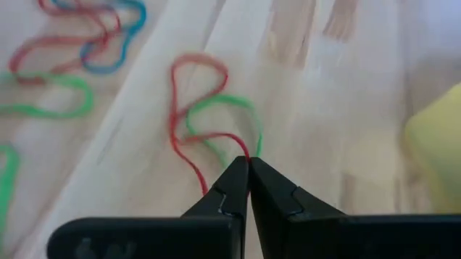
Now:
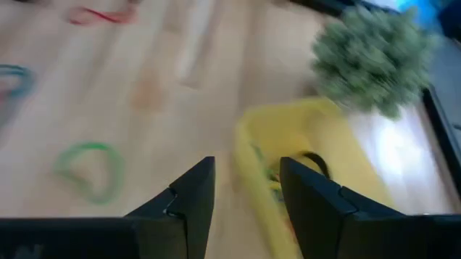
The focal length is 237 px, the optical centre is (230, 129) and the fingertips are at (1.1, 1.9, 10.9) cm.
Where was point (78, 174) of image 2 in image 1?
[208, 139]
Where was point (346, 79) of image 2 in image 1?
out of view
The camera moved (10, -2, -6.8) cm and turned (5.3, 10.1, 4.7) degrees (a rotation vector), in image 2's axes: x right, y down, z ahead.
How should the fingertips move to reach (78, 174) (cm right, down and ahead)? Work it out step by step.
In image 1: (208, 139)
Lens distortion: small
Without the rotation = (208, 139) rotated by (-5.3, -10.1, -4.7) degrees = (166, 165)
Shift in x = 166 - 78 = 88 px
Pixels from centre = 166 - 230 = -64 px
Depth = (focal length * move right - pixels from centre * move ahead) / shift = (237 * 10 - (-64) * (-6.8)) / 88 = (2370 - 435.2) / 88 = 1934.8 / 88 = 22.0 cm
Right of the camera ~ -14.3 cm
Down from the camera ~ 4.2 cm
From the fingertips = (right, down, depth) - fingertips = (-14.3, 4.2, 22.0) - (1.1, 1.9, 10.9) = (-15.4, 2.3, 11.1) cm
Between the fingers? no
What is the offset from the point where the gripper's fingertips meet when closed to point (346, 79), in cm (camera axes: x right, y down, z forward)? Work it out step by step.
In image 1: out of view, so can't triangulate
Depth by eye ~ 27.6 cm
Right of the camera ~ 13.7 cm
Down from the camera ~ -5.8 cm
From the fingertips = (right, down, depth) - fingertips = (13.7, -5.8, 27.6) - (1.1, 1.9, 10.9) = (12.6, -7.7, 16.7) cm
Between the fingers? no
